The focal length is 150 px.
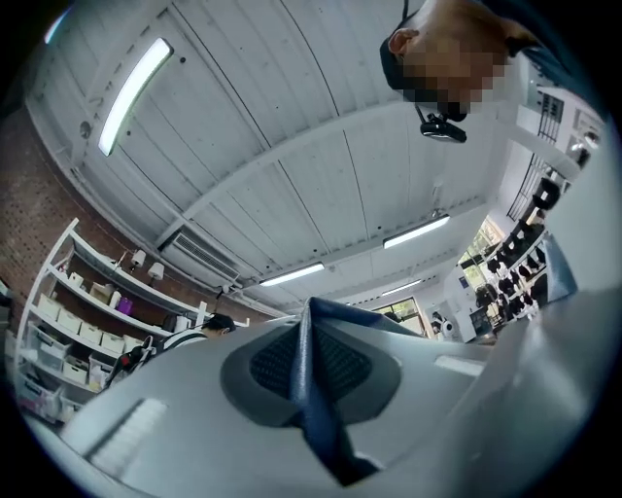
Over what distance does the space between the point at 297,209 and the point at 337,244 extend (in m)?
1.08

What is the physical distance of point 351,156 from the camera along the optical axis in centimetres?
154.6

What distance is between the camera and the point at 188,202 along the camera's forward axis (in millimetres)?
1671

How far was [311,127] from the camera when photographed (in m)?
1.26

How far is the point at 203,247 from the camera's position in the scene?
2.18 metres

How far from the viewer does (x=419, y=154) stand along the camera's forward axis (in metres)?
1.50

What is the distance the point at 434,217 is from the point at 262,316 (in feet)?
16.39

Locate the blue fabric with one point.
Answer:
[308, 378]

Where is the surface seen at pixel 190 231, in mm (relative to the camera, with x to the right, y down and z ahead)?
(-1925, -252, 2005)

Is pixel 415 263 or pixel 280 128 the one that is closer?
pixel 280 128

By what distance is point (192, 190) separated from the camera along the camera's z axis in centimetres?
156.1

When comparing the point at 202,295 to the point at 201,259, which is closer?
the point at 201,259

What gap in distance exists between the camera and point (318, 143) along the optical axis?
1.42 meters

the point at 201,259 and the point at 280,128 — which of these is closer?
the point at 280,128

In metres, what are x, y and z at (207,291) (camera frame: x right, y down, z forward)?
(-2.250, 0.992, 2.793)

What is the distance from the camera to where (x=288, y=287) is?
385.8 cm

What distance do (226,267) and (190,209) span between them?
4.352 ft

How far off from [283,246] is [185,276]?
2.11 metres
